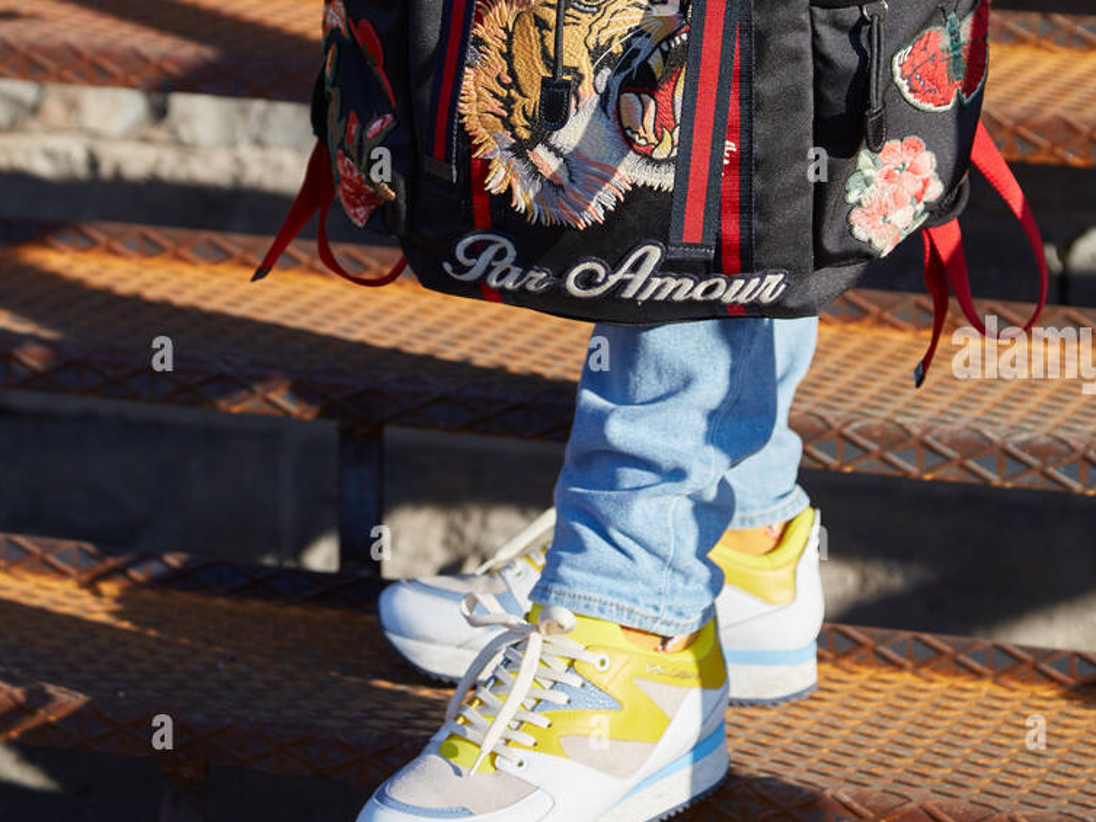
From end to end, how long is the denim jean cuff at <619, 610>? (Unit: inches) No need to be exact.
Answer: 4 in.
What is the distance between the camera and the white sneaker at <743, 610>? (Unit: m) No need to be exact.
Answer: 1.83 m.
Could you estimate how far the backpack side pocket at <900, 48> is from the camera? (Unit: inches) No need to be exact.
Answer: 60 in.
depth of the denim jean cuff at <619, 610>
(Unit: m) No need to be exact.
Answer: 1.65 m.
